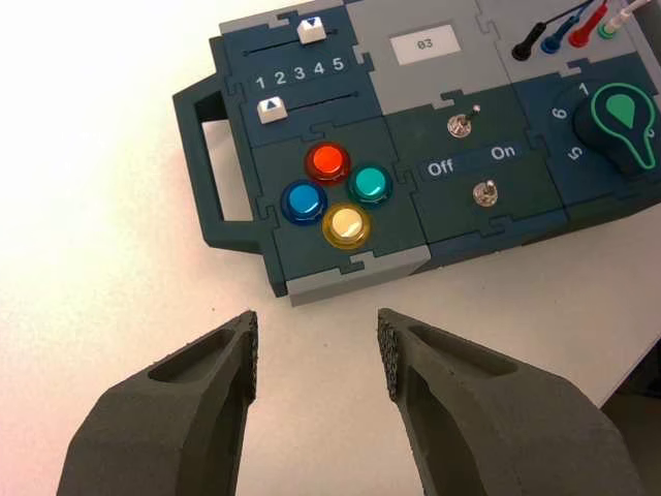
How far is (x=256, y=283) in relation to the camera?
1.278 feet

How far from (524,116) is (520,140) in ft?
0.065

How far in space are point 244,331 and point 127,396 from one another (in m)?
0.041

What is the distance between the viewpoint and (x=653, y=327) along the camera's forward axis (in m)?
0.402

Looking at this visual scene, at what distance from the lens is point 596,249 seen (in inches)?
16.30

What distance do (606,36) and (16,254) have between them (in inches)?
20.62

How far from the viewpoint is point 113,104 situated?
419mm

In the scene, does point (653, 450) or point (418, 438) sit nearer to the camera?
point (418, 438)

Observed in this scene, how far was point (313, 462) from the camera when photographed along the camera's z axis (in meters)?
0.360

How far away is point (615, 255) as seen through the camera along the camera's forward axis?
0.414m

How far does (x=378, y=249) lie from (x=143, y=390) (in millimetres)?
241

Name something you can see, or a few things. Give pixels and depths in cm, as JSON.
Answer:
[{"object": "green-marked knob", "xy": [621, 124], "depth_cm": 31.9}, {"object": "yellow button", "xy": [346, 225], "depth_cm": 30.5}, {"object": "small display", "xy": [426, 42], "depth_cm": 35.2}]

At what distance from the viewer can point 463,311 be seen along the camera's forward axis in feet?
1.294

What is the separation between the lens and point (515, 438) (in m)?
0.073

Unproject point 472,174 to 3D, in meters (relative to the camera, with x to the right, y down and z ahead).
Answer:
(0.100, -0.052, 0.328)

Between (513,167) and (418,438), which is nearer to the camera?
(418,438)

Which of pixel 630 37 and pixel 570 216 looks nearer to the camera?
pixel 570 216

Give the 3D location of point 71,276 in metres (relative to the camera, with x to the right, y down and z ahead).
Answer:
(-0.232, 0.026, 0.380)
